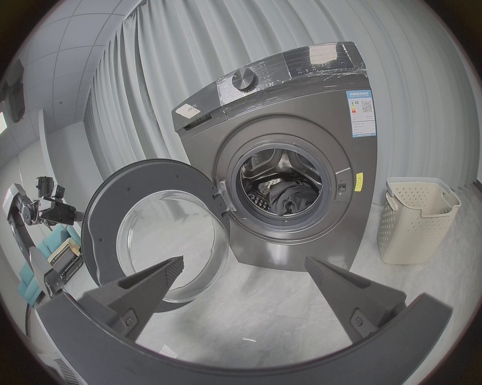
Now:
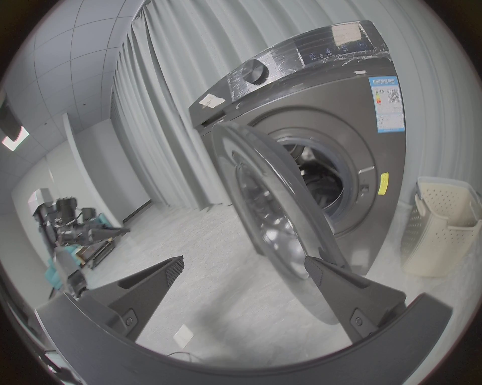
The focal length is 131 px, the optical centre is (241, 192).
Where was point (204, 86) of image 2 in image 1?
[185, 92]
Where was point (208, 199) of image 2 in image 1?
[183, 210]
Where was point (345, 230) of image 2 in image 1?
[327, 228]
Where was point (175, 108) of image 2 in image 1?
[153, 114]
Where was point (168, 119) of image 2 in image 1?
[144, 124]
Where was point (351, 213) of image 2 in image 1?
[330, 212]
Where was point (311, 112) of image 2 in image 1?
[294, 119]
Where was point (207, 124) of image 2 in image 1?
[190, 128]
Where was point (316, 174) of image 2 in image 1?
[293, 181]
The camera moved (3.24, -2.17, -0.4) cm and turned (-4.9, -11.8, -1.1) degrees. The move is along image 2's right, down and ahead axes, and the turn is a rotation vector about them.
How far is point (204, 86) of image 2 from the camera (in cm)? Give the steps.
Match in image 1: (185, 92)
Lens distortion: too large to triangulate
Estimated depth: about 77.7 cm
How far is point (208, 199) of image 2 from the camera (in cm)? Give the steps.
Match in image 1: (183, 210)
Lens distortion: small
With the camera's turn undone = (183, 210) rotated by (4.9, 11.8, 1.1) degrees = (213, 197)
Parallax in x = 213 - 208 = 5 px, too small to triangulate
Estimated depth: about 154.3 cm
